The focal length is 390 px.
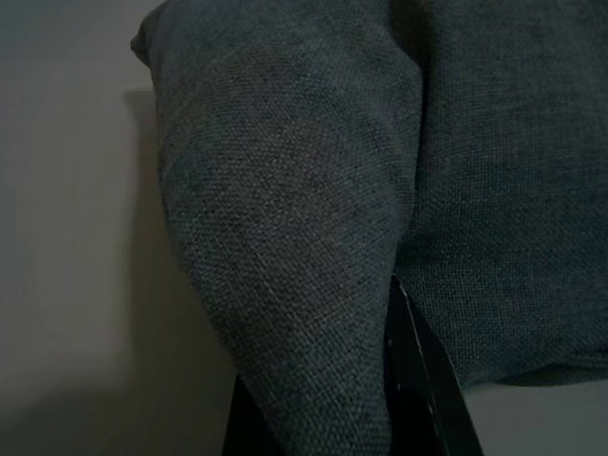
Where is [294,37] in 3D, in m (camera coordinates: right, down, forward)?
(-0.003, -0.038, 0.078)

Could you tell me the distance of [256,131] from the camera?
68 mm

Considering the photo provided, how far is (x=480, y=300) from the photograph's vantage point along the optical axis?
0.091m

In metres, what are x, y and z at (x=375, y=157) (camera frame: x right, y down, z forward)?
(0.013, -0.013, 0.074)

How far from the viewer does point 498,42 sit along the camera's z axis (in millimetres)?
88

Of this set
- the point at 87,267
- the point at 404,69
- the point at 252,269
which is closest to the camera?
the point at 252,269

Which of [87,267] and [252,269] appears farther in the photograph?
[87,267]

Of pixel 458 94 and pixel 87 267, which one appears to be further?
pixel 87 267

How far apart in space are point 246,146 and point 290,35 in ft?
0.092

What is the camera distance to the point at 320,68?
75 mm

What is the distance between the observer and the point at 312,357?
5.7cm

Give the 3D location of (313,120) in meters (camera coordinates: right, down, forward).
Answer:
(0.001, -0.019, 0.070)

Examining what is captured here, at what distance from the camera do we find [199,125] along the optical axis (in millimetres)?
73

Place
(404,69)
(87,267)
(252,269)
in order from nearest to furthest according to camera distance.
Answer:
(252,269), (404,69), (87,267)

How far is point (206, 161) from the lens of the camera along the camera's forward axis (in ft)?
0.222

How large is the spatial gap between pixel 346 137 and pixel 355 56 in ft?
0.073

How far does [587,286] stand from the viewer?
9.3 centimetres

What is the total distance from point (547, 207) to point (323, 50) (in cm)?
6.1

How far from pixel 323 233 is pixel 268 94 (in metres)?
0.028

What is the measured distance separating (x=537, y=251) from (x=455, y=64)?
0.047 meters

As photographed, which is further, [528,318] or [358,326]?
[528,318]

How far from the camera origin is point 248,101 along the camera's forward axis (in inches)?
2.78

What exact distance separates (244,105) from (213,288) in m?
0.033
